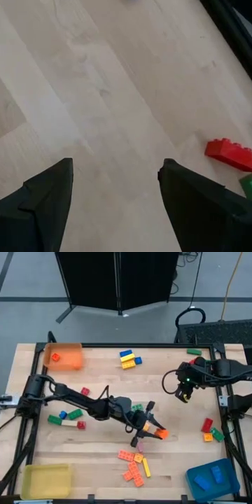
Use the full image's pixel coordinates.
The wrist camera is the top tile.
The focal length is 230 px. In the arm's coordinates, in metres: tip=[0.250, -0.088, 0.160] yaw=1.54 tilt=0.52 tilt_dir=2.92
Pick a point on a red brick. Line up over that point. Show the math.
Red brick: pixel (234, 154)
Spot straight below the gripper: (89, 164)
Error right in the image ≈ 0.176 m
Error up in the image ≈ 0.013 m
Image right, in the arm's axes = (cos(yaw), sin(yaw)) = (cos(1.54), sin(1.54)) = (0.031, 1.000)
Image up, in the arm's axes = (-sin(yaw), cos(yaw)) = (-1.000, 0.031)
Move = error right · image right + error up · image up = 0.176 · (0.031, 1.000) + 0.013 · (-1.000, 0.031) = (-0.008, 0.176) m
Target = tip + move = (0.250, -0.088) + (-0.008, 0.176) = (0.242, 0.088) m
Length of the move = √((-0.008)² + 0.176²) = 0.176 m
Already lined up (within 0.02 m)? 0.176 ≥ 0.02, so no
